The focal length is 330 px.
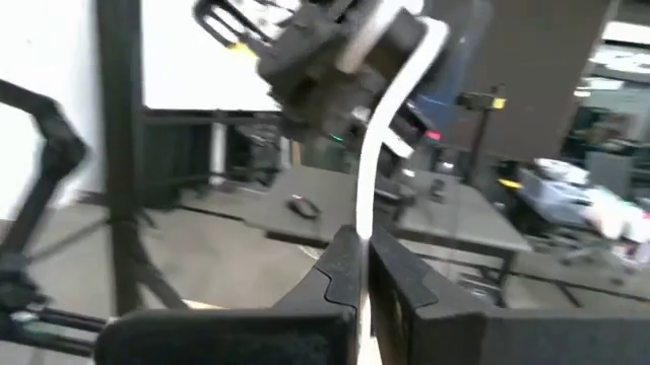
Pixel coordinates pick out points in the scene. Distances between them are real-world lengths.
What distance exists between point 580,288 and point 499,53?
6.957 feet

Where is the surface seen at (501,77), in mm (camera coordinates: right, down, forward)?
(1539, -963, 2958)

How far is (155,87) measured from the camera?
2294 mm

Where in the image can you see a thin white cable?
(378,132)

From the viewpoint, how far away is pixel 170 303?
1.802 ft

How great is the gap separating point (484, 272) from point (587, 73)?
1971 millimetres

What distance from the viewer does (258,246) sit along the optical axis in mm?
2454

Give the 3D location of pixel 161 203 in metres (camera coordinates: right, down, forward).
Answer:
(-1.367, 0.160, 2.636)

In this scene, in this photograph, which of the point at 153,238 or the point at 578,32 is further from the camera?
the point at 578,32

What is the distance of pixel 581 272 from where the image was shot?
2954 millimetres

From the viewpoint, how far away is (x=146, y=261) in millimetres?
540

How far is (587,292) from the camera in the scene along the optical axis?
8.661ft

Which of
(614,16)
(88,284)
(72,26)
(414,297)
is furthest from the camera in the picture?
(614,16)

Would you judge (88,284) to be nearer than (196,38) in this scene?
Yes

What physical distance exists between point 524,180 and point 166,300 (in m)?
2.33

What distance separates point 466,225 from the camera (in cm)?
93.5

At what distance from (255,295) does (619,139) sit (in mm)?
3621

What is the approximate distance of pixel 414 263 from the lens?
0.08 metres
